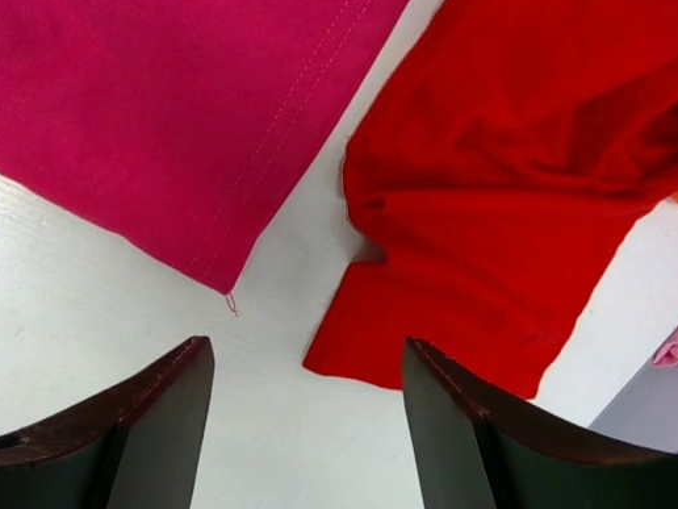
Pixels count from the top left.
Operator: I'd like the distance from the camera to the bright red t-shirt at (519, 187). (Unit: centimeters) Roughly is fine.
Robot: 24 centimeters.
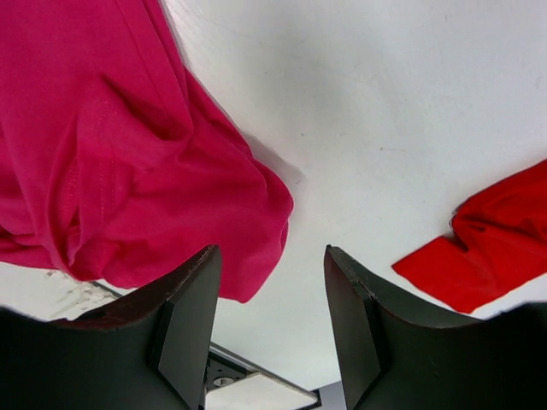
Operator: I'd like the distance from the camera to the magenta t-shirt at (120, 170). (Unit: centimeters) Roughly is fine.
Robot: 21 centimeters.
